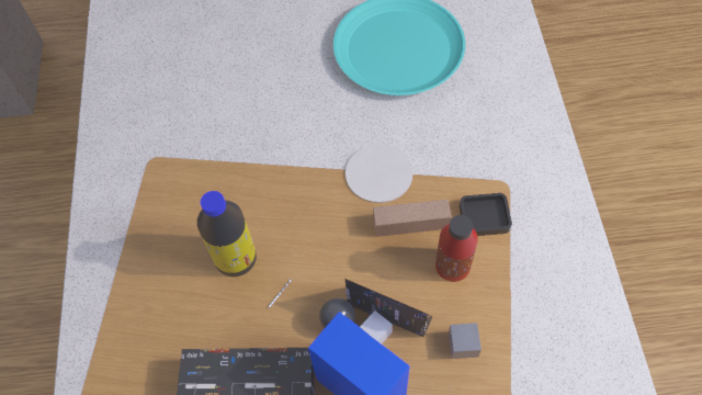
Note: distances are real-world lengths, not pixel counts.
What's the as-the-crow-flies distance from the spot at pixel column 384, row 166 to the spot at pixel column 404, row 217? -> 11.6 cm
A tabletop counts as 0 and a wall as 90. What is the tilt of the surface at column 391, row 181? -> 0°
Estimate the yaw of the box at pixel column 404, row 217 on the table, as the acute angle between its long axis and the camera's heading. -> 88°
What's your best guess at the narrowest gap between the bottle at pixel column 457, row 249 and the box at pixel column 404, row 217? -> 3.3 cm
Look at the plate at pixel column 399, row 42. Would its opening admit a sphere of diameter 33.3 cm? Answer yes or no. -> No
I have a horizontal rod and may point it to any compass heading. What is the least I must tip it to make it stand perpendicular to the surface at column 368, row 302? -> 0°
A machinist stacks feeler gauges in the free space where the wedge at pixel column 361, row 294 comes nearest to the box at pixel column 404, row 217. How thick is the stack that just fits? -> 7.8 cm
